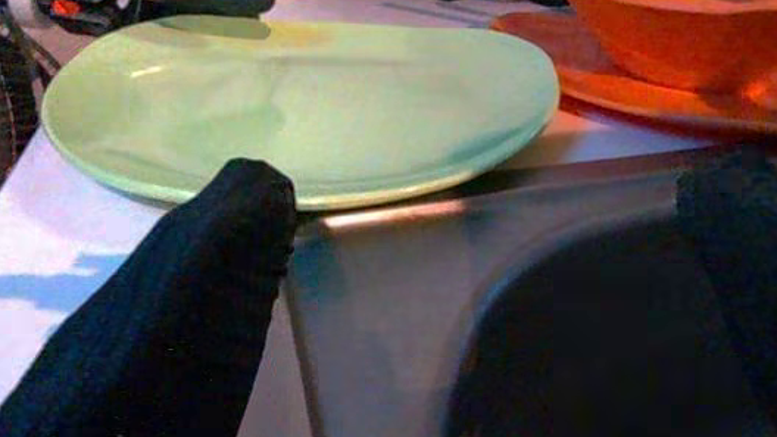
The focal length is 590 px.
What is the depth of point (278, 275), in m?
0.092
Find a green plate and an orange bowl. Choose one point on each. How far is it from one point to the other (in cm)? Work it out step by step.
Green plate: at (373, 115), depth ≈ 26.3 cm
Orange bowl: at (705, 24), depth ≈ 28.7 cm
Offset across the image ≈ 16.5 cm
Depth offset = 28.7 − 26.3 = 2.4 cm
Straight-line distance = √(offset across the image² + depth offset²) = √(16.5² + 2.4²) = 16.7 cm
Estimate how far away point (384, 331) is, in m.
0.155
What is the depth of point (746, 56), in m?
0.309
